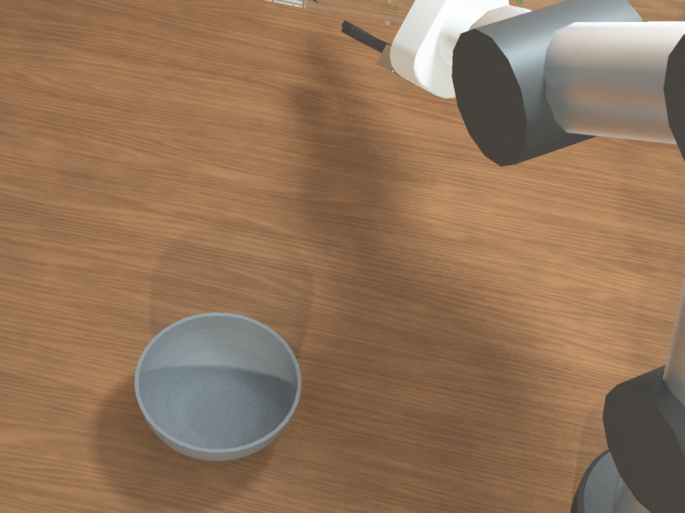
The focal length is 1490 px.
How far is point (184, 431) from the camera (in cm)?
116.0
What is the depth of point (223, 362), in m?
1.194
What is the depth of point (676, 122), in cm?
84.7
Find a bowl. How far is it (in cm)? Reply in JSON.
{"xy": [217, 385], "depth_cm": 118.9}
